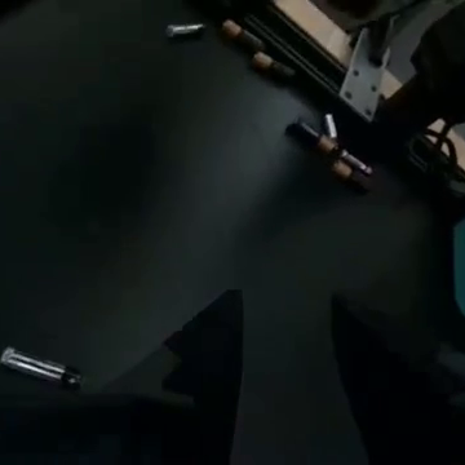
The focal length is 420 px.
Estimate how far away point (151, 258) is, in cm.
29.1
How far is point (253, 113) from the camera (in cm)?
41.5
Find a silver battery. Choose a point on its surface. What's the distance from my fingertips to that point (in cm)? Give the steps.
Where the fingertips would meet: pixel (285, 309), depth ≈ 11.0 cm
Silver battery: pixel (39, 368), depth ≈ 22.5 cm
Forward = object depth − fingertip depth = 22.5 − 11.0 = 11.5 cm
Right of the fingertips ≈ -12.2 cm
Down from the fingertips ≈ 5.3 cm
Distance = √(forward² + right² + down²) = √(11.5² + (-12.2)² + 5.3²) = 17.6 cm
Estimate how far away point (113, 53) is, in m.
0.35
